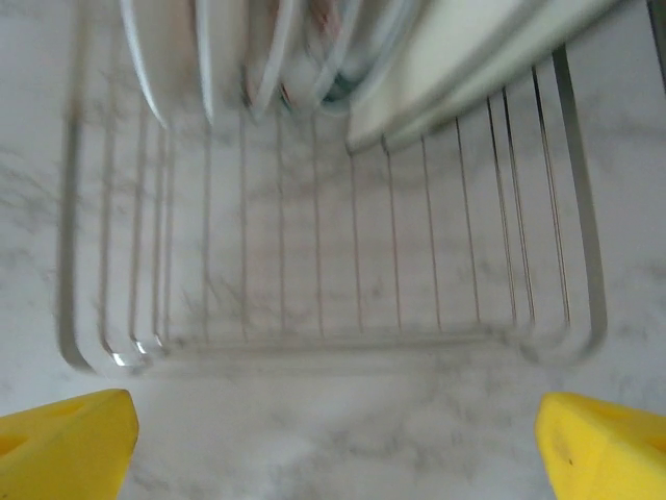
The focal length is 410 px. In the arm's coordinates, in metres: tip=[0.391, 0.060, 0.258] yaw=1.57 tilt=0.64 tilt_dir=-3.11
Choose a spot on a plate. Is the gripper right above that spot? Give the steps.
Plate: pixel (158, 25)
Spot straight below the gripper: (343, 362)
Error right in the image ≈ -0.101 m
Error up in the image ≈ 0.187 m
Image right, in the arm's axes = (cos(yaw), sin(yaw)) = (cos(1.57), sin(1.57)) = (0.001, 1.000)
Image up, in the arm's axes = (-sin(yaw), cos(yaw)) = (-1.000, 0.001)
Move = error right * image right + error up * image up = -0.101 * (0.001, 1.000) + 0.187 * (-1.000, 0.001) = (-0.187, -0.101) m
New position = tip + move = (0.391, 0.060) + (-0.187, -0.101) = (0.204, -0.041) m
Length of the move = sqrt((-0.187)^2 + (-0.101)^2) = 0.213 m
Lined up (within 0.02 m)? 0.213 >= 0.02, so no
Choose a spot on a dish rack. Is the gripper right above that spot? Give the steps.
Dish rack: pixel (251, 245)
Spot straight below the gripper: (343, 362)
Error right in the image ≈ -0.079 m
Error up in the image ≈ 0.097 m
Image right, in the arm's axes = (cos(yaw), sin(yaw)) = (cos(1.57), sin(1.57)) = (0.001, 1.000)
Image up, in the arm's axes = (-sin(yaw), cos(yaw)) = (-1.000, 0.001)
Move = error right * image right + error up * image up = -0.079 * (0.001, 1.000) + 0.097 * (-1.000, 0.001) = (-0.097, -0.079) m
New position = tip + move = (0.391, 0.060) + (-0.097, -0.079) = (0.294, -0.019) m
Length of the move = sqrt((-0.097)^2 + (-0.079)^2) = 0.125 m
Lined up (within 0.02 m)? 0.125 >= 0.02, so no
